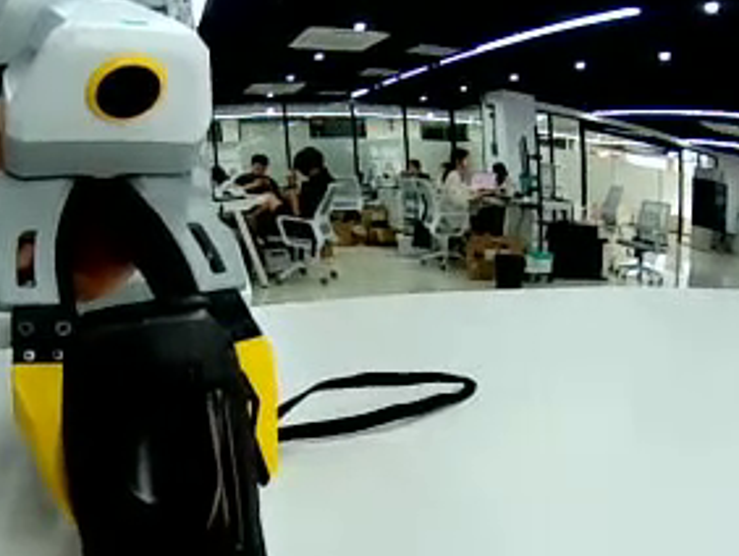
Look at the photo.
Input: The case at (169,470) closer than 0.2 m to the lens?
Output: Yes.
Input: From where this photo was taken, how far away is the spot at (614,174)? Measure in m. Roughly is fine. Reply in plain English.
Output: Looking through the camera, the spot at (614,174) is about 5.79 m away.
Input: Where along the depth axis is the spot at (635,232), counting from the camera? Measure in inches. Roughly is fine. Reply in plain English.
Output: The spot at (635,232) sits 209 in from the camera.
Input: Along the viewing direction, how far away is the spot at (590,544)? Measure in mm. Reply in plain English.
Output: The spot at (590,544) is at a depth of 163 mm.
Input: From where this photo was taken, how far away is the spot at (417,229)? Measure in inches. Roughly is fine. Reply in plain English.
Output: The spot at (417,229) has a depth from the camera of 219 in.
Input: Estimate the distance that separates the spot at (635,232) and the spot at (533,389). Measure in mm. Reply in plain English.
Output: Taking depth into account, the spot at (635,232) and the spot at (533,389) are 5720 mm apart.
